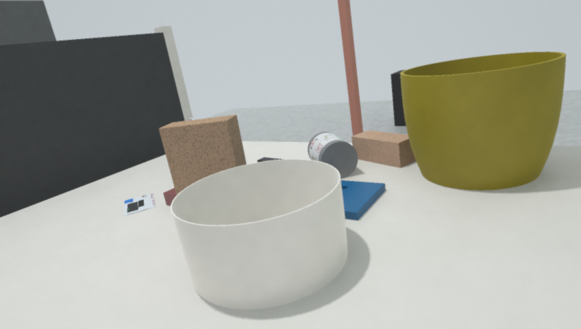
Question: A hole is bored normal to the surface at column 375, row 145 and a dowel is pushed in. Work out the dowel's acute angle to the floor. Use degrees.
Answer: 0

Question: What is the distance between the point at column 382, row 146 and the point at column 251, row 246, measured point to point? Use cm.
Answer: 41.2

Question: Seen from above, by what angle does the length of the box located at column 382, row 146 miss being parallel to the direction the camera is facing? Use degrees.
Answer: 32

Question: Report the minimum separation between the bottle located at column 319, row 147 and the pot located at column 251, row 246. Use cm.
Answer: 14.2

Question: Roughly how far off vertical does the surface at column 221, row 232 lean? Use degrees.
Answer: 0

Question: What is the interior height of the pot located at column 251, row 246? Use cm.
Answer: 8.7

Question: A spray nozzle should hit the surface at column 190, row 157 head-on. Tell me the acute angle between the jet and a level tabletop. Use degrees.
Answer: 0

